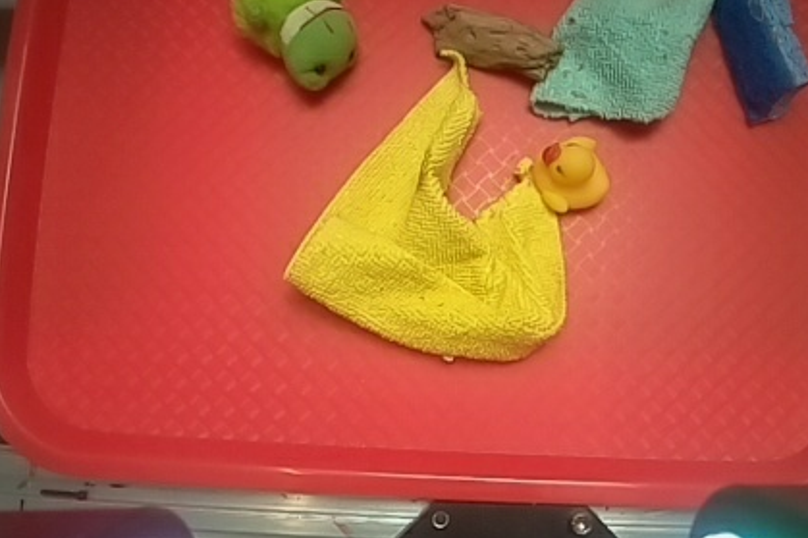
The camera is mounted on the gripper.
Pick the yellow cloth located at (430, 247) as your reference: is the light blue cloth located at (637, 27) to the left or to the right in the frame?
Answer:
right
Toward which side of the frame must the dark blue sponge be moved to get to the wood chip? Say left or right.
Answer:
left
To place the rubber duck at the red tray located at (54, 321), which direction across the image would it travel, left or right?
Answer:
left
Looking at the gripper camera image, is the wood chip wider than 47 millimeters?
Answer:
nope
